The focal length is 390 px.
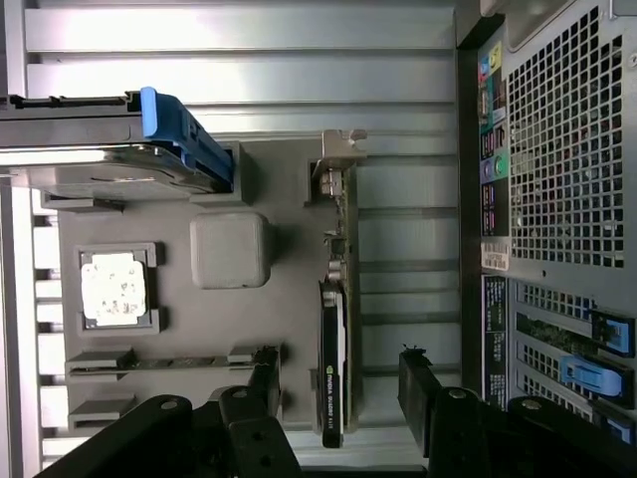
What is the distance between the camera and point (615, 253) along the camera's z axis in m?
0.157

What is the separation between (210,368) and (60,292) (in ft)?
0.439

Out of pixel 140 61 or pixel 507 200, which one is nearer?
pixel 507 200

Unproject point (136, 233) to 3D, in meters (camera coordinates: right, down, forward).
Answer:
(-0.131, -0.008, 0.284)

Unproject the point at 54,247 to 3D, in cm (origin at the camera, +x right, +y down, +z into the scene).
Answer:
(-19.7, 0.3, 29.1)

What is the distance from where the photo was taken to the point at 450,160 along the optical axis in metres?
0.293

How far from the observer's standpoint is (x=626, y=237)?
0.151 metres

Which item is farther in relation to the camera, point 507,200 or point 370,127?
point 370,127

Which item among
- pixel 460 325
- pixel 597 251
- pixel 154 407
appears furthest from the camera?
pixel 460 325

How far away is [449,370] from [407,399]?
181 mm

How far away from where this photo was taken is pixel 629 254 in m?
0.151

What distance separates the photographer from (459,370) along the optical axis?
296mm

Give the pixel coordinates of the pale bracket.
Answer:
(338, 164)

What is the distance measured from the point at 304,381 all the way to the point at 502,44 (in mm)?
263

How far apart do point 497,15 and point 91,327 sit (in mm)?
334

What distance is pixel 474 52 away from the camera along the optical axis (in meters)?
0.273

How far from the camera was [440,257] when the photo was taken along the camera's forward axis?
0.967 ft

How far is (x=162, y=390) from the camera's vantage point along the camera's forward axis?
0.939 ft
